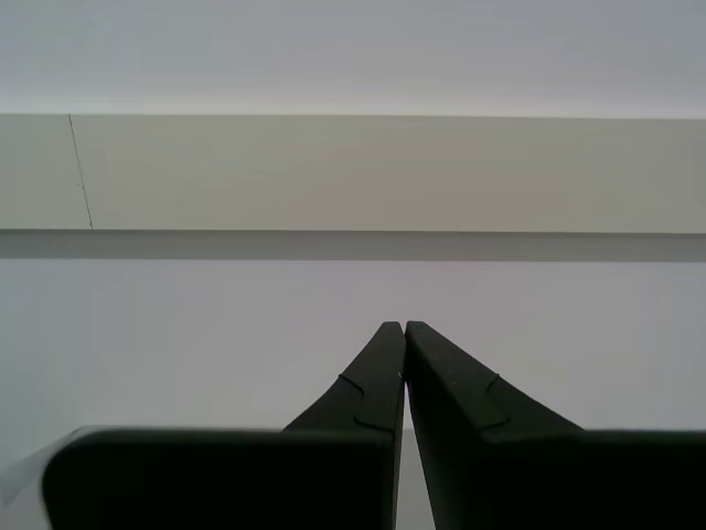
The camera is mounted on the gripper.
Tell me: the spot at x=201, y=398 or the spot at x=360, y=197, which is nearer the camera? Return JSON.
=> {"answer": "spot at x=360, y=197"}
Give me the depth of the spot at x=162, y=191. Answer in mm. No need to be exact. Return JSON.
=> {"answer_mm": 438}
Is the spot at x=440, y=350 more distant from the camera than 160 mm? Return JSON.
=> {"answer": false}
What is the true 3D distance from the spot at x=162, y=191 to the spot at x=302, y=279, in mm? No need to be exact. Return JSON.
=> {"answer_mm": 180}
